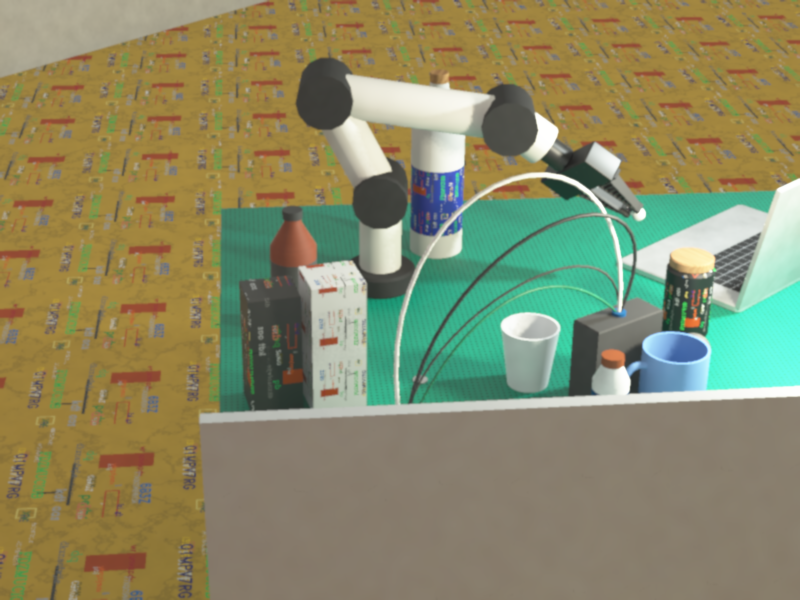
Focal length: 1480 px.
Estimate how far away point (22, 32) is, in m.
5.241
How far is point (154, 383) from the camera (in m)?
3.305
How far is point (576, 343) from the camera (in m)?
2.028
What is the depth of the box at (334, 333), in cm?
202.0
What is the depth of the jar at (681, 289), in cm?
215.8
